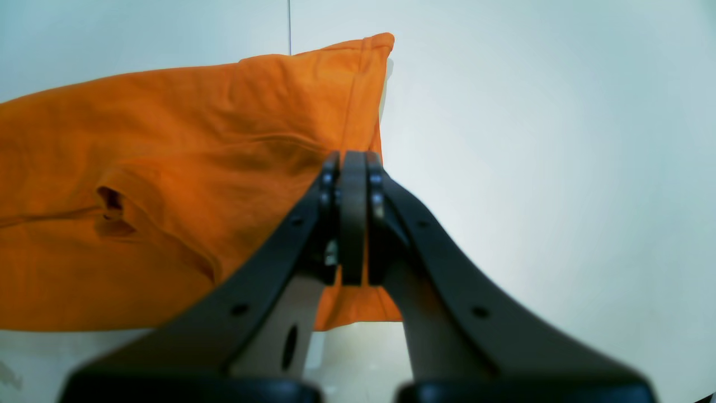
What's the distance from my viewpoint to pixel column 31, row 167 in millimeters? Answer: about 221 mm
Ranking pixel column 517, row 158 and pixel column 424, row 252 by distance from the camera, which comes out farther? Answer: pixel column 517, row 158
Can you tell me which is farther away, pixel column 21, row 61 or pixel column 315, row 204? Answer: pixel column 21, row 61
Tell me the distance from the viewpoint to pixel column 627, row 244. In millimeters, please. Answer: about 218 mm
